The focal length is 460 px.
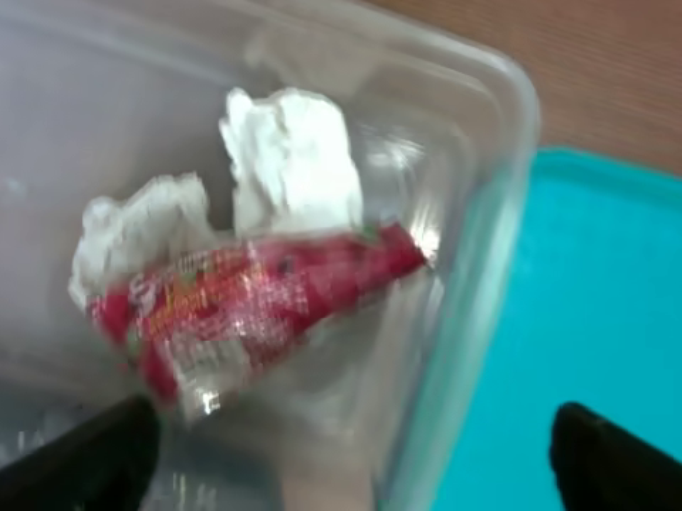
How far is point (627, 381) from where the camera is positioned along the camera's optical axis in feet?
0.835

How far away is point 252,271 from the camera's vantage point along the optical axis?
0.202 metres

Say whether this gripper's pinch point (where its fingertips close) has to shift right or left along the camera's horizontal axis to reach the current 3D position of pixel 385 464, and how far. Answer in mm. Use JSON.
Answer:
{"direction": "right", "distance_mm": 23}

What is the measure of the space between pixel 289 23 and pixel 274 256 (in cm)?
13.0

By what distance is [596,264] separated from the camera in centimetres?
25.1

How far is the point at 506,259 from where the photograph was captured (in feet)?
0.817

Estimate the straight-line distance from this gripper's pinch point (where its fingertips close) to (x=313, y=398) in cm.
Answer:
16.1

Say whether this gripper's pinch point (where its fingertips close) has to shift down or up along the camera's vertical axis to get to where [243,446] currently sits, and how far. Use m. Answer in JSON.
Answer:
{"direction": "down", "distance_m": 0.070}

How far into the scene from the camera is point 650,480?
2.51 inches

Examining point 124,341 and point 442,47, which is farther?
point 442,47

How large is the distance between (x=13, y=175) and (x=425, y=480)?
0.273 m

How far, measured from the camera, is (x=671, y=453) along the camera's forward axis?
257mm

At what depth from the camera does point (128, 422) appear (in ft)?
0.276

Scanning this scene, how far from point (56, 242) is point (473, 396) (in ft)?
0.783

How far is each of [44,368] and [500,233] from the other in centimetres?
25.4

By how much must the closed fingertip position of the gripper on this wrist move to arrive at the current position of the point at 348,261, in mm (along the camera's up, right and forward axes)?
(31, 1, 91)

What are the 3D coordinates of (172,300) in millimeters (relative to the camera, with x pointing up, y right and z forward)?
(-20, -74, 205)

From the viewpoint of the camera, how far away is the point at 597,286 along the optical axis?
251 mm

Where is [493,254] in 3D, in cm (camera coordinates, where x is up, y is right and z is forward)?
(0.0, 8.3, 24.8)

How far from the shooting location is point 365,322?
0.815 feet

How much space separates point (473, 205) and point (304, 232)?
98 mm

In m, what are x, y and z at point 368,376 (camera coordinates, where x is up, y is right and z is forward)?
(-0.066, 0.015, 0.249)

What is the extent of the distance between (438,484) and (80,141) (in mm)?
267

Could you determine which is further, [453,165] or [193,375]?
[453,165]

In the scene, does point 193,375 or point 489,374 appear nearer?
point 193,375
